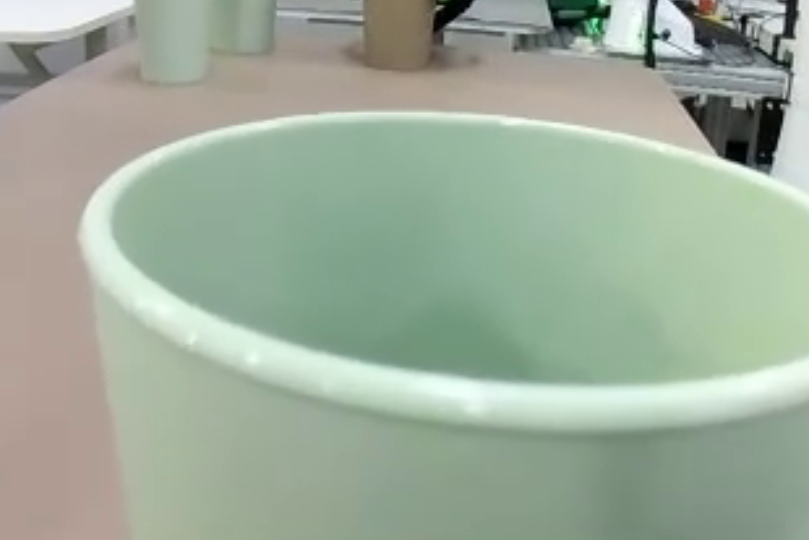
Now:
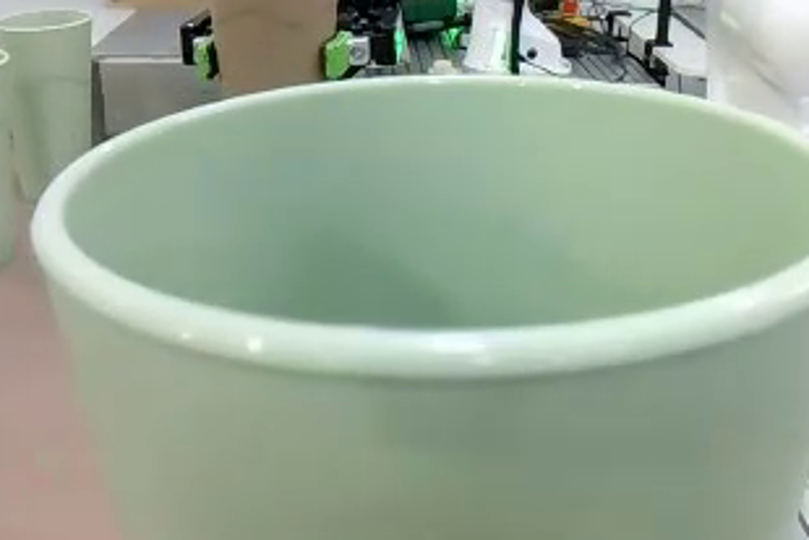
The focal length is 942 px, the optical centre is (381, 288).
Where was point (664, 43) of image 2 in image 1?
[790, 36]
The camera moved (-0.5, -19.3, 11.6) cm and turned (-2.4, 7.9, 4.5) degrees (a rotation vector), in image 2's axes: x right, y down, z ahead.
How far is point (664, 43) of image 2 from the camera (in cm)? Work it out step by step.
Same point in image 1: (790, 36)
Lens distortion: too large to triangulate
Depth ≈ 204.0 cm
